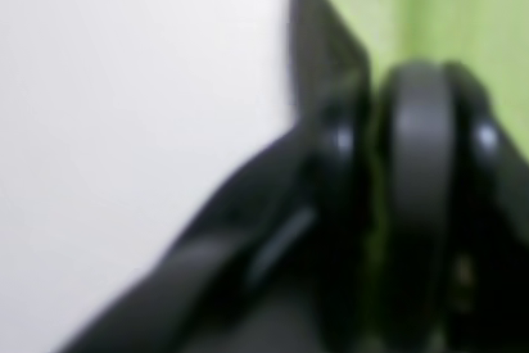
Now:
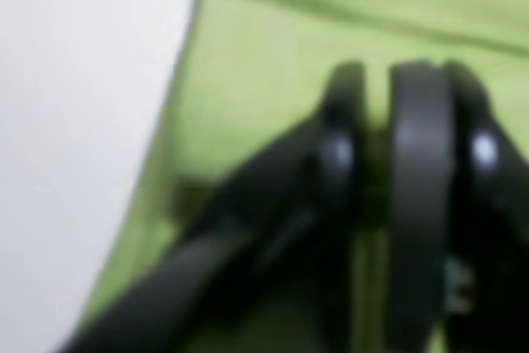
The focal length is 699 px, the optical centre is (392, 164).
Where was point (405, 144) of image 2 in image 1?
moved
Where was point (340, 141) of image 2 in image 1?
on the gripper
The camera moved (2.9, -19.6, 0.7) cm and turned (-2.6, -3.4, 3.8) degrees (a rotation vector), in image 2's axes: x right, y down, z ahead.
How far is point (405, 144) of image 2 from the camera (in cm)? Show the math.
Same point in image 1: it moved, so can't triangulate
Depth by eye ≈ 9.5 cm
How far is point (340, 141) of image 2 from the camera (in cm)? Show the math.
Same point in image 1: it moves with the camera, so can't triangulate
Depth by eye ≈ 9.8 cm
